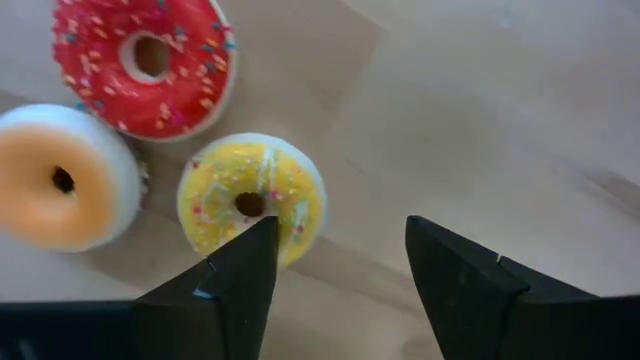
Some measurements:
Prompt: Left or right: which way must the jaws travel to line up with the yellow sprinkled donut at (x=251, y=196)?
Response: left

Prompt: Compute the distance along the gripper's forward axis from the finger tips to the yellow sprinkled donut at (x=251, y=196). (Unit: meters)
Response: 0.007 m

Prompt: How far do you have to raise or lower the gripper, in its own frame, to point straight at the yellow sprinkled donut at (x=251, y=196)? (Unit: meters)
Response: up by 0.011 m

